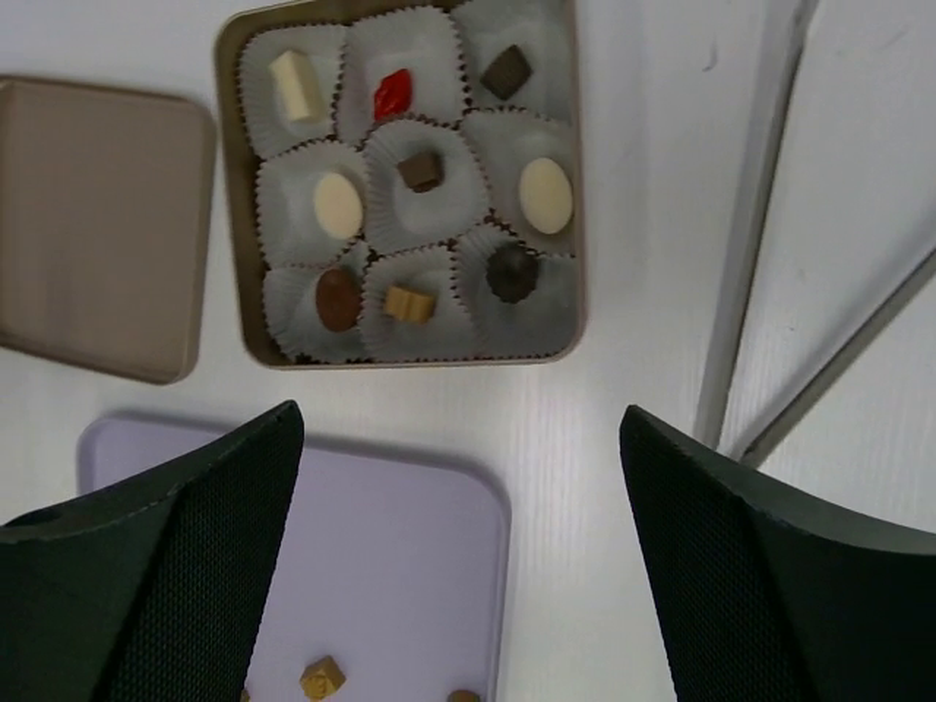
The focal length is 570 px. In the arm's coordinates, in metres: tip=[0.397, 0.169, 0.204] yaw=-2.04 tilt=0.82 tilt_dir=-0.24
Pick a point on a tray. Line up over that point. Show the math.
Tray: at (391, 574)
Where the gripper would land: (530, 367)
Error right in the picture ≈ -0.094 m
Error up in the picture ≈ -0.140 m
Picture right, in the arm's axes = (cos(yaw), sin(yaw)) = (cos(-2.04), sin(-2.04)) = (-0.452, -0.892)
Picture up, in the arm's axes = (-sin(yaw), cos(yaw)) = (0.892, -0.452)
Move = error right × picture right + error up × picture up = -0.094 × (-0.452, -0.892) + (-0.140) × (0.892, -0.452) = (-0.082, 0.147) m
Target = tip + move = (0.397, 0.169) + (-0.082, 0.147) = (0.315, 0.316) m
Length of the move = √((-0.082)² + 0.147²) = 0.168 m
Already lined up (within 0.02 m)? 0.168 ≥ 0.02, so no
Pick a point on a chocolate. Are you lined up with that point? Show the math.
Chocolate: at (508, 73)
Where the gripper would land: (530, 367)
Error right in the picture ≈ -0.018 m
Error up in the picture ≈ 0.152 m
Picture right, in the arm's axes = (cos(yaw), sin(yaw)) = (cos(-2.04), sin(-2.04)) = (-0.452, -0.892)
Picture up, in the arm's axes = (-sin(yaw), cos(yaw)) = (0.892, -0.452)
Move = error right × picture right + error up × picture up = -0.018 × (-0.452, -0.892) + 0.152 × (0.892, -0.452) = (0.144, -0.053) m
Target = tip + move = (0.397, 0.169) + (0.144, -0.053) = (0.541, 0.116) m
Length of the move = √(0.144² + (-0.053)²) = 0.153 m
Lined up (within 0.02 m)? 0.153 ≥ 0.02, so no
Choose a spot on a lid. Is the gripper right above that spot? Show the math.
Lid: at (106, 168)
Where the gripper would land: (530, 367)
Error right in the picture ≈ -0.290 m
Error up in the picture ≈ 0.120 m
Picture right, in the arm's axes = (cos(yaw), sin(yaw)) = (cos(-2.04), sin(-2.04)) = (-0.452, -0.892)
Picture up, in the arm's axes = (-sin(yaw), cos(yaw)) = (0.892, -0.452)
Move = error right × picture right + error up × picture up = -0.290 × (-0.452, -0.892) + 0.120 × (0.892, -0.452) = (0.238, 0.204) m
Target = tip + move = (0.397, 0.169) + (0.238, 0.204) = (0.635, 0.373) m
Length of the move = √(0.238² + 0.204²) = 0.313 m
Lined up (within 0.02 m)? 0.313 ≥ 0.02, so no
